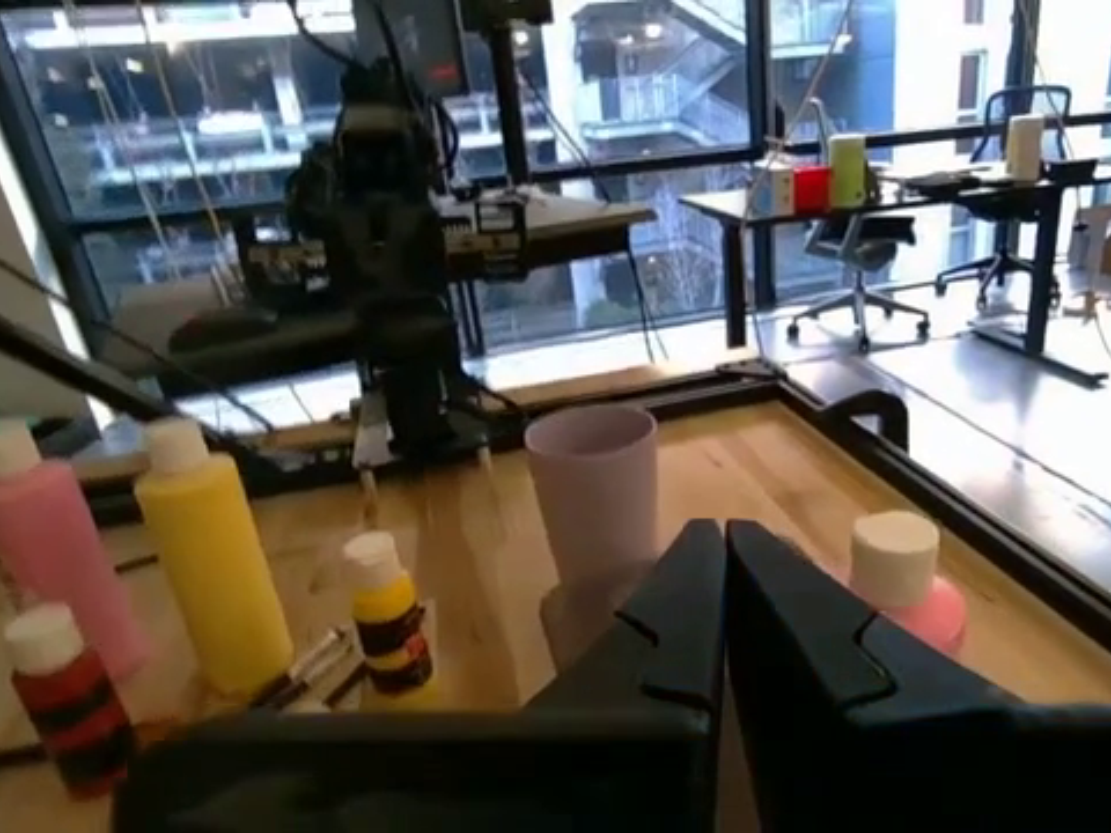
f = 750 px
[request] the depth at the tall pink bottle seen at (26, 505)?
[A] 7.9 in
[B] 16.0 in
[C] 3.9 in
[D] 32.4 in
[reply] [B] 16.0 in
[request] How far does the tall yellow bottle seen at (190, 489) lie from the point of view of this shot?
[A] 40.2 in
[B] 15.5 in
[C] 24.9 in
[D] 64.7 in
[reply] [B] 15.5 in
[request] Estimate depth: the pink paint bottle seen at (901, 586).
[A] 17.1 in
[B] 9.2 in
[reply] [B] 9.2 in
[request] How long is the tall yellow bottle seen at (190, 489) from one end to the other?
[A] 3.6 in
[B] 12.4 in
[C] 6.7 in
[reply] [C] 6.7 in
